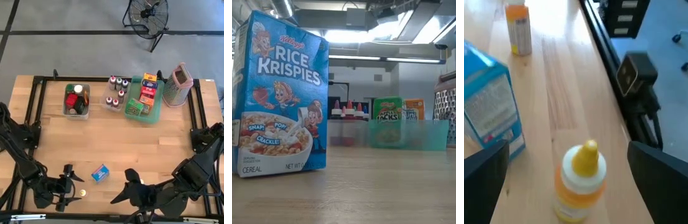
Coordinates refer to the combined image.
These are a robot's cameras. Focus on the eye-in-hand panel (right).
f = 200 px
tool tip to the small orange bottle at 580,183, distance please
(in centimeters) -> 2.3 cm
